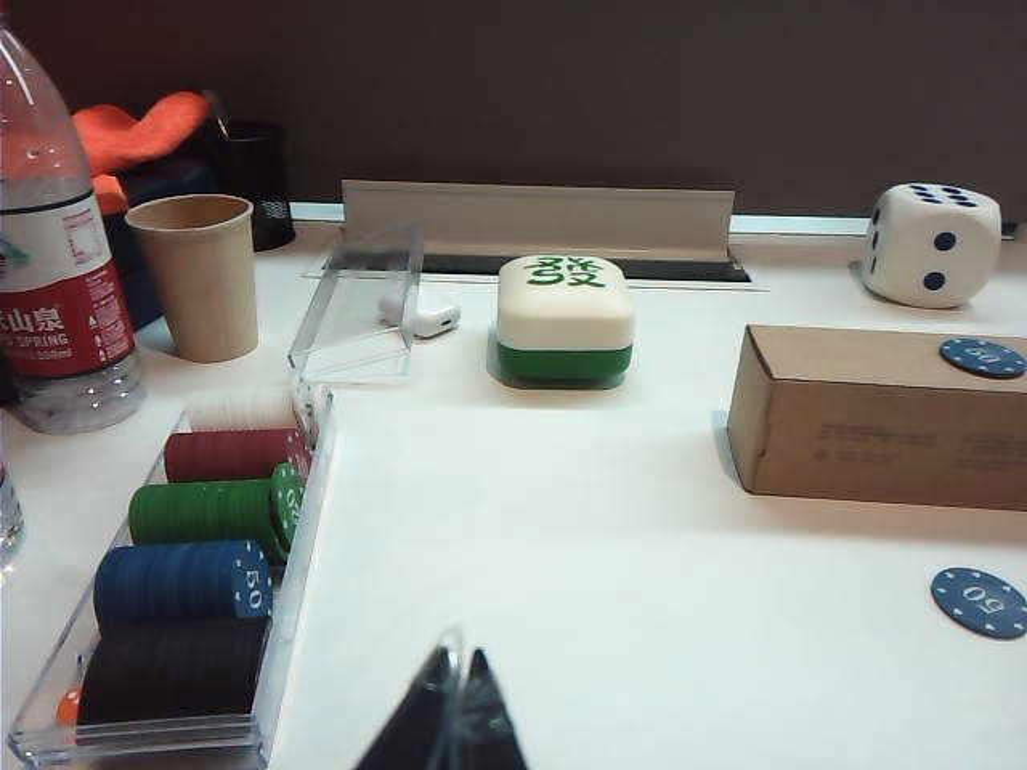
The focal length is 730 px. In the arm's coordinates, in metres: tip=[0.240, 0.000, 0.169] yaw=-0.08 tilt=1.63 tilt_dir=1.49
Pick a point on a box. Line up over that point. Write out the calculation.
Box: pixel (843, 413)
Where the gripper would land: below the picture
Gap right in the picture ~ 0.157 m
Gap up in the picture ~ 0.241 m
Picture right, in the arm's axes = (cos(yaw), sin(yaw)) = (cos(-0.08), sin(-0.08)) = (0.997, -0.080)
Picture up, in the arm's axes = (-sin(yaw), cos(yaw)) = (0.080, 0.997)
Move = gap right * picture right + gap up * picture up = 0.157 * (0.997, -0.080) + 0.241 * (0.080, 0.997) = (0.176, 0.228) m
New position = tip + move = (0.240, 0.000) + (0.176, 0.228) = (0.416, 0.228) m
Length of the move = sqrt(0.176**2 + 0.228**2) = 0.288 m
Already lined up (within 0.02 m)? 0.288 >= 0.02, so no
